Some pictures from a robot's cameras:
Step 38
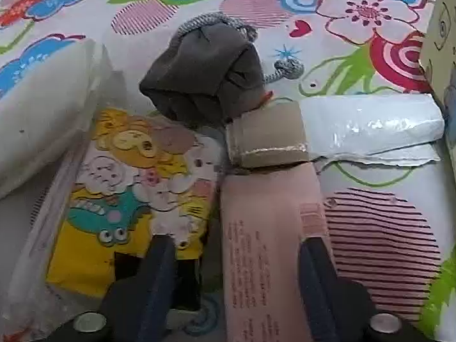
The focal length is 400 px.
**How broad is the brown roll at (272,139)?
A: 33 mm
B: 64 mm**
A

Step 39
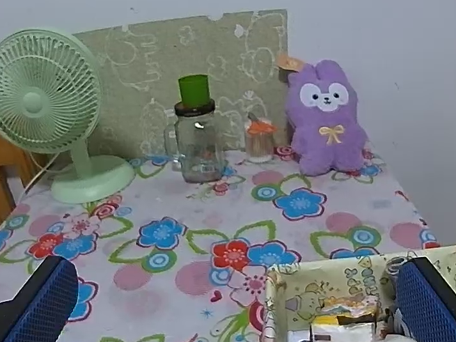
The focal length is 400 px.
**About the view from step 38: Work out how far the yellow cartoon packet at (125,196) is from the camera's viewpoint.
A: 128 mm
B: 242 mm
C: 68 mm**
A

